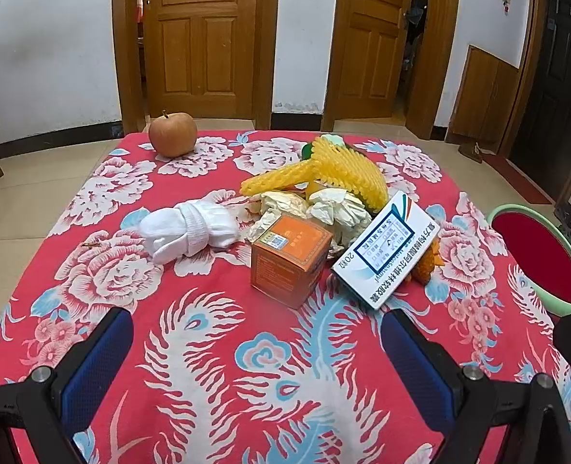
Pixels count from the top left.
1. Is pixel [116, 395] further away from the camera than pixel [178, 49]? Return a boolean.
false
2. depth of pixel [508, 143]
86.6 in
3. Compare the depth of pixel [486, 241] and pixel [228, 329]; which is closer to the camera?
pixel [228, 329]
4. Is pixel [395, 167] farther from the camera than pixel [12, 123], or is it the other way around?
pixel [12, 123]
